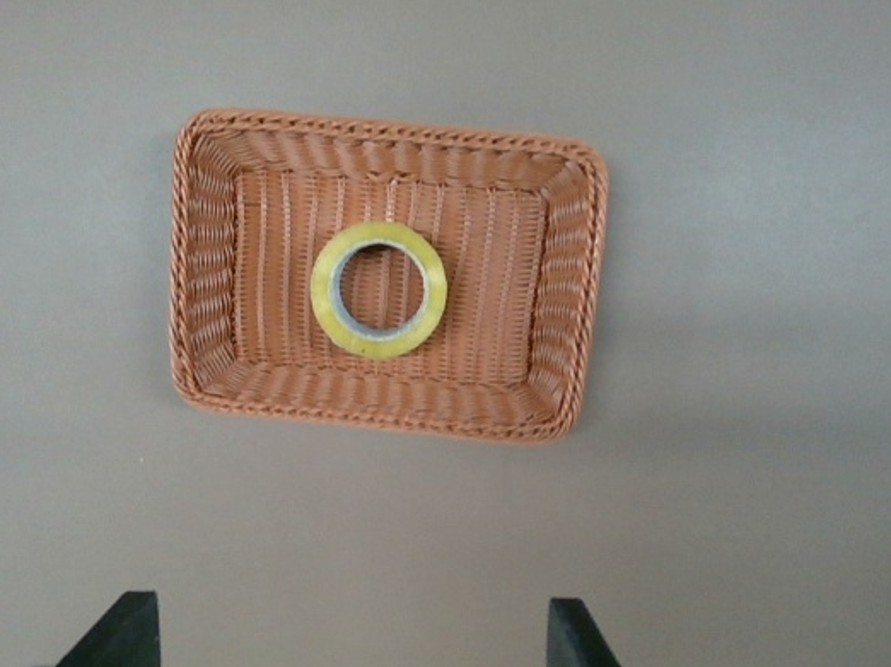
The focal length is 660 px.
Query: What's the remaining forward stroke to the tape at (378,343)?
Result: about 40 centimetres
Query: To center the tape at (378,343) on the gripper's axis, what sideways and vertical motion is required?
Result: 1 centimetre left and 6 centimetres up
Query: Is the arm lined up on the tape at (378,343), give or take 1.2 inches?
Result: no
